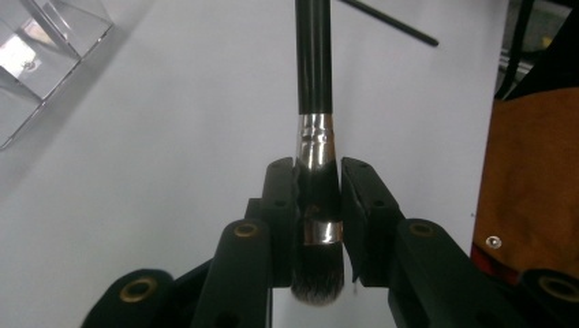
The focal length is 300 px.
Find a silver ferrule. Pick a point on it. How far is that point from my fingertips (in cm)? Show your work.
Where the fingertips would meet: pixel (315, 184), depth ≈ 11.4 cm
Silver ferrule: pixel (316, 148), depth ≈ 8.3 cm
Forward = object depth − fingertip depth = 8.3 − 11.4 = -3.1 cm
Right of the fingertips ≈ -0.2 cm
Down from the fingertips ≈ -1.2 cm
Total distance = √(forward² + right² + down²) = √((-3.1)² + (-0.2)² + (-1.2)²) = 3.3 cm
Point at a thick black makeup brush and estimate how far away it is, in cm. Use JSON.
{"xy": [318, 263], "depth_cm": 8.7}
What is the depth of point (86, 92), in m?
0.213
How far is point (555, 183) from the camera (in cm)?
24.8
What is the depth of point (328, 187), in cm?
8.5
